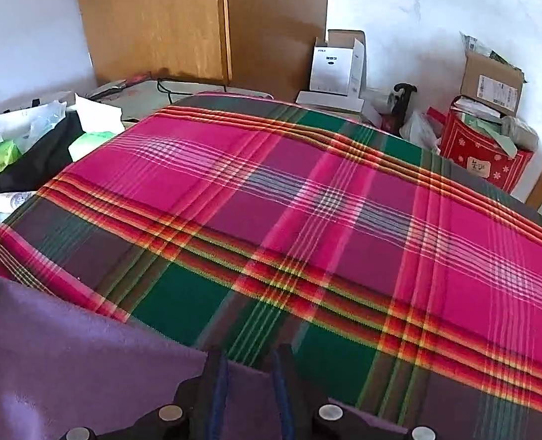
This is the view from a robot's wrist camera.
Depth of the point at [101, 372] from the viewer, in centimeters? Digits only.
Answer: 10.6
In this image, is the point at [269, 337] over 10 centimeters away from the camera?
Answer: Yes
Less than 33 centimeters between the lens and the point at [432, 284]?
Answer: Yes
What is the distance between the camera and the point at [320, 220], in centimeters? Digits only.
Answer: 18.1
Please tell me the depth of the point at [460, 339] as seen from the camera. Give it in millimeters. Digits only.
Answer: 126
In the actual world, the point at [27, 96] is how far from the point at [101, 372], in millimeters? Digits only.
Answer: 1360
